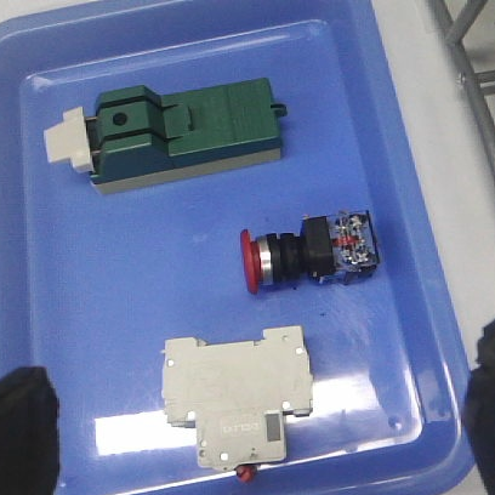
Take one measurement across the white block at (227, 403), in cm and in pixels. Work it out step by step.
Actual span ≈ 7.5 cm
Edge pixels: (164, 410), (312, 394)
Span in pixels = √((312 − 164)² + (410 − 394)²) = 149 px
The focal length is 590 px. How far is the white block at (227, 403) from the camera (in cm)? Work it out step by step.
Distance from the camera = focal length × actual span ÷ span in pixels = 590 × 7.5 ÷ 149 = 29.7 cm
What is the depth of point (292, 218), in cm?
36.8
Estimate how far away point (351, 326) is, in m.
0.345
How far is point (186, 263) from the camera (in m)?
0.363
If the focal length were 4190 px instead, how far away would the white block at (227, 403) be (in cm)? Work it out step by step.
Distance from the camera = focal length × actual span ÷ span in pixels = 4190 × 7.5 ÷ 149 = 210.9 cm
